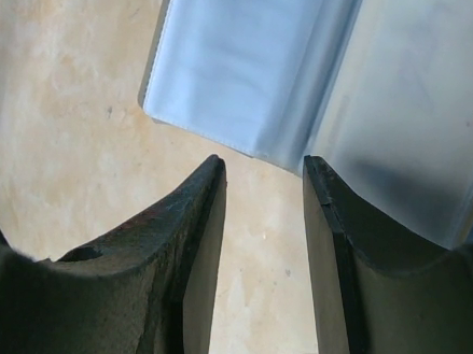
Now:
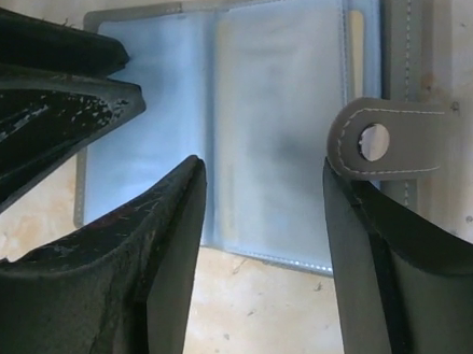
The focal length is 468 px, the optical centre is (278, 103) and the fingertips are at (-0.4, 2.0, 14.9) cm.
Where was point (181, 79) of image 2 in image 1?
out of view
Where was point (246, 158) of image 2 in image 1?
[368, 98]
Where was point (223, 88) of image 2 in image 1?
[366, 9]
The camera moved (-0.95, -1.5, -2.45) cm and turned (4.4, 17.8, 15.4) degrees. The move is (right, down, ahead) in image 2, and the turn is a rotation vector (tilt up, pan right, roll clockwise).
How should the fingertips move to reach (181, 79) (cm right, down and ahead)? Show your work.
In image 1: out of view, so can't triangulate
Estimated depth ≈ 19.4 cm
Right of the camera = (x − centre x) × depth ÷ focal length = (181 − 278) × 19.4 ÷ 468 = -4.0 cm
Down from the camera = (y − centre y) × depth ÷ focal length = (79 − 103) × 19.4 ÷ 468 = -1.0 cm
From the fingertips = (right, down, depth) − fingertips = (-4.0, -1.0, 19.4) − (-0.4, 2.0, 14.9) = (-3.6, -3.0, 4.5) cm
Between the fingers? no
